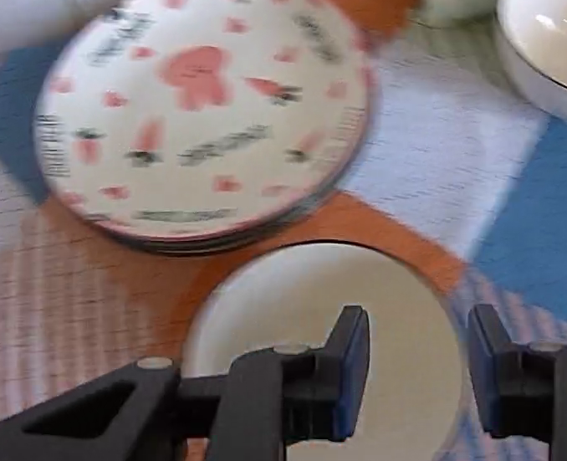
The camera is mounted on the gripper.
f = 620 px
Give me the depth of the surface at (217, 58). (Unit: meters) 0.400 m
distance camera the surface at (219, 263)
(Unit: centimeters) 35.7 cm
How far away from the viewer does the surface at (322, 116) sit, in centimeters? 36.2 cm
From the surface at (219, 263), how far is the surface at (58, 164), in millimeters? 111 mm
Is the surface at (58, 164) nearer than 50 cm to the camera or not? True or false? true
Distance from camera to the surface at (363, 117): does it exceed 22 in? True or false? false
